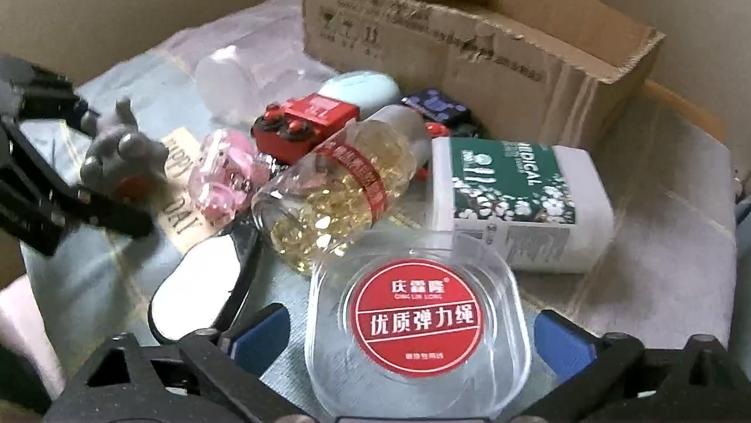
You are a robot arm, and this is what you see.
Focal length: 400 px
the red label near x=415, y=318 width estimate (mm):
39
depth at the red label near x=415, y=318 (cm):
11.9
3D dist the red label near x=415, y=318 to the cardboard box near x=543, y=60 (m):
0.153
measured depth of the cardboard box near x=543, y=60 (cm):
19.3
